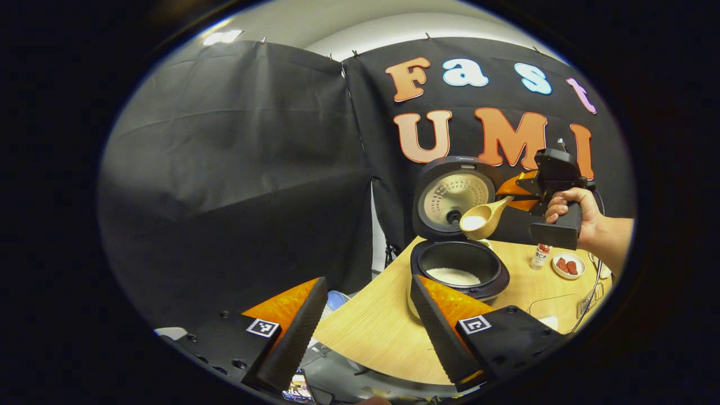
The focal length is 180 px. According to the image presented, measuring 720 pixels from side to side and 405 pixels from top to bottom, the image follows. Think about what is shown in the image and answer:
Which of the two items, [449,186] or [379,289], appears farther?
[379,289]

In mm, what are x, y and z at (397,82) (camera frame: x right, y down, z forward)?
(209, -810, 792)

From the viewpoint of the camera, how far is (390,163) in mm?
1071

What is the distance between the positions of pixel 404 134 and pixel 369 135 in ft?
0.792

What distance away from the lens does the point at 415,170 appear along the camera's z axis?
938 mm

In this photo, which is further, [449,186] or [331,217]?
[331,217]

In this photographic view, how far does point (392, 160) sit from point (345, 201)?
416mm

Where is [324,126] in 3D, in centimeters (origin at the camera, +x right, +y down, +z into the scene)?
(-19.3, -46.1, 82.9)

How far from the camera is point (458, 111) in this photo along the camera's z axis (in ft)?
2.127

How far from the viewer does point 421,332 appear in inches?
12.27

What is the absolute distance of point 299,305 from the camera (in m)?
0.094

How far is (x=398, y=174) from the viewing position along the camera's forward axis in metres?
1.079

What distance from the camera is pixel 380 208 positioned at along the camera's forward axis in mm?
1204

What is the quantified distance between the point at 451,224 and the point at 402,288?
0.889 feet

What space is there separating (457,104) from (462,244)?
0.722 metres

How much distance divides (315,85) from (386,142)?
0.588m

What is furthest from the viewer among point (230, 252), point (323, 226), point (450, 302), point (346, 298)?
point (346, 298)

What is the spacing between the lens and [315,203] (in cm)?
80.2

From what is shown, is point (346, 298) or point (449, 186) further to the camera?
point (346, 298)

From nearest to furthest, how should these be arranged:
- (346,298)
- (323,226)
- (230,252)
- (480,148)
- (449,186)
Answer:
(449,186)
(230,252)
(480,148)
(323,226)
(346,298)

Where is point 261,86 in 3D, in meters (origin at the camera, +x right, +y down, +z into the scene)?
(-0.422, -0.568, 0.505)

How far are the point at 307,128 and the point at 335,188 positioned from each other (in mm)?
363

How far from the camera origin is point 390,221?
3.973 ft
